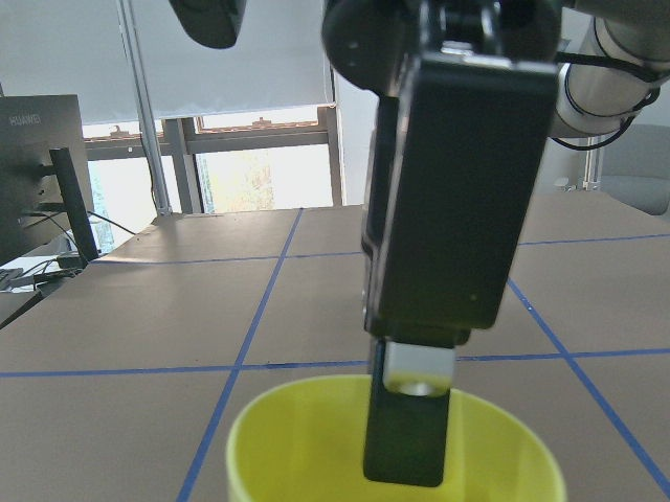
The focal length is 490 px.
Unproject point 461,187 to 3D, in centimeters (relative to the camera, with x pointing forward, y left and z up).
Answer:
(10.2, -2.6, 1.4)

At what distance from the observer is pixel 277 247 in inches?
40.82

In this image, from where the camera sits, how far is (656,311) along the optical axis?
2.213 feet

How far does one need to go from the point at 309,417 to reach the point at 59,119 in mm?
1215

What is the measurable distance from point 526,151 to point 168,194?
1.31m

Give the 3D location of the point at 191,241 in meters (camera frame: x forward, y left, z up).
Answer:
(1.117, 0.331, 0.027)

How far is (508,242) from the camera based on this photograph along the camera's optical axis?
0.340ft

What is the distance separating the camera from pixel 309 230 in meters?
1.14

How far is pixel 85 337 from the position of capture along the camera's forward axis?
70.9 cm

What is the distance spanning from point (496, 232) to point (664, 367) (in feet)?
1.89

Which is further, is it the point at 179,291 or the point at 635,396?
the point at 179,291

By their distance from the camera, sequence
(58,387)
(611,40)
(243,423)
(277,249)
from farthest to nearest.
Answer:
(277,249)
(58,387)
(611,40)
(243,423)

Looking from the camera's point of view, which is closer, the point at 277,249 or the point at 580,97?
the point at 580,97

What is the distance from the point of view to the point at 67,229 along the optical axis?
1.14 metres

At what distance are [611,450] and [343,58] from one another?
0.44m

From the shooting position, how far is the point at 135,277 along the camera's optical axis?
0.93 m

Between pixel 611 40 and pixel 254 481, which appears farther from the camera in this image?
pixel 611 40

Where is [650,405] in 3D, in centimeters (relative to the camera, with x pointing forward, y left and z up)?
(49.3, -32.2, -15.5)

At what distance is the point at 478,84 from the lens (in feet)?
0.30

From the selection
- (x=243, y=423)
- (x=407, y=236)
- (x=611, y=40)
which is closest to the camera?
(x=407, y=236)

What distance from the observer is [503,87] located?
93mm

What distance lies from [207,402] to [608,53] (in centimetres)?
49.5

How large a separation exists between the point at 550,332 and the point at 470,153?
2.002 ft
